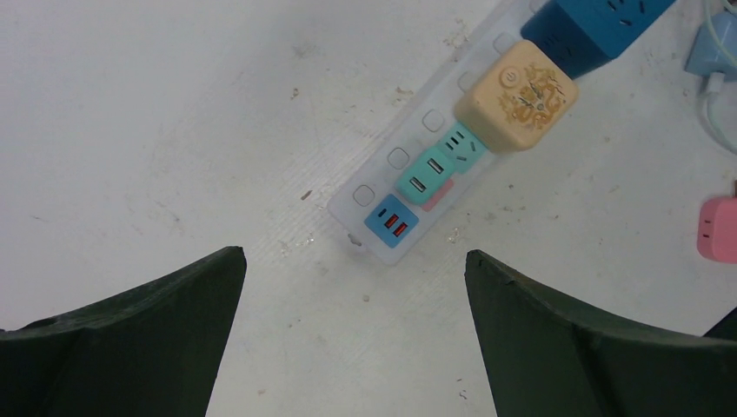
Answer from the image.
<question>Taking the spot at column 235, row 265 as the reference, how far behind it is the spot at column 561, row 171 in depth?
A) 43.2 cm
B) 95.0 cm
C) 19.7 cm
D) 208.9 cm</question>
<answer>C)</answer>
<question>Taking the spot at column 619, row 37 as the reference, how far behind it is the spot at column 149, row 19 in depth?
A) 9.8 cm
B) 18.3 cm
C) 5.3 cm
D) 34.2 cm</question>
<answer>A)</answer>
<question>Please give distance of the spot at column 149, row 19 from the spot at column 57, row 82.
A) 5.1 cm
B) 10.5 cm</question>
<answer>B)</answer>
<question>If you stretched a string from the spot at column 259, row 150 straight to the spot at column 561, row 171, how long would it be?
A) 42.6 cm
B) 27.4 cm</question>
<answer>B)</answer>
